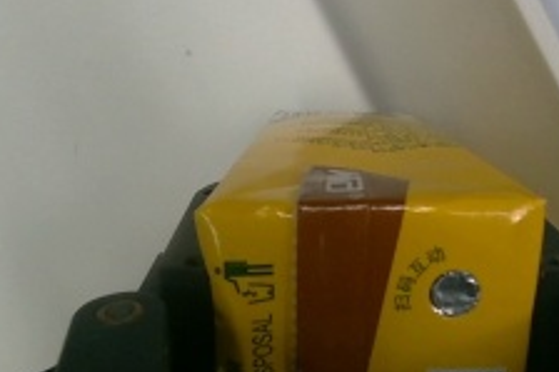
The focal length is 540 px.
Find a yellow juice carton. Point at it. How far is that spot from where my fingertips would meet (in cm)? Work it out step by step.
Where the fingertips would meet: at (363, 235), depth ≈ 11.2 cm
Yellow juice carton: at (370, 235), depth ≈ 6.9 cm
Ahead = object depth - fingertip depth = 6.9 - 11.2 = -4.3 cm
Right of the fingertips ≈ -0.3 cm
Down from the fingertips ≈ -0.3 cm
Total distance = √(ahead² + right² + down²) = √((-4.3)² + (-0.3)² + (-0.3)²) = 4.3 cm
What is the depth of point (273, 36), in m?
0.184
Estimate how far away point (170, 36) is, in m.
0.183
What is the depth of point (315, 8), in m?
0.185
